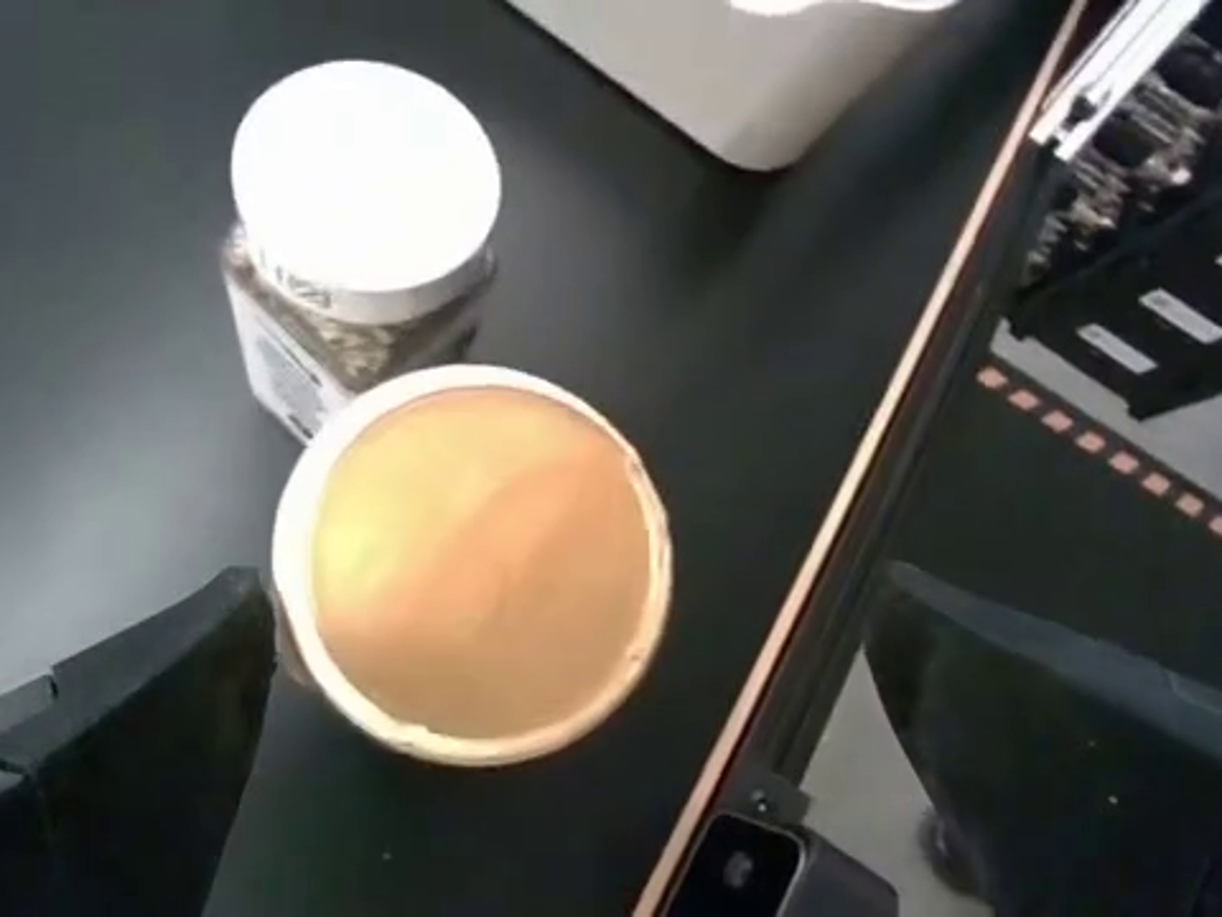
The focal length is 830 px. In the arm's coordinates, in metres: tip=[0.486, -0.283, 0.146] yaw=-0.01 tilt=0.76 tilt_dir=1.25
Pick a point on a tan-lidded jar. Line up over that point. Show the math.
Tan-lidded jar: pixel (472, 561)
Where the gripper would land: (537, 634)
Gap right in the picture ≈ -0.010 m
Gap up in the picture ≈ 0.010 m
Picture right, in the arm's axes = (cos(yaw), sin(yaw)) = (cos(-0.01), sin(-0.01)) = (1.000, -0.010)
Picture up, in the arm's axes = (-sin(yaw), cos(yaw)) = (0.010, 1.000)
Move = gap right × picture right + gap up × picture up = -0.010 × (1.000, -0.010) + 0.010 × (0.010, 1.000) = (-0.010, 0.010) m
Goal = tip + move = (0.486, -0.283) + (-0.010, 0.010) = (0.476, -0.273) m
Distance to move = √((-0.010)² + 0.010²) = 0.014 m
Lined up before moving (within 0.02 m)? 0.014 < 0.02, so yes
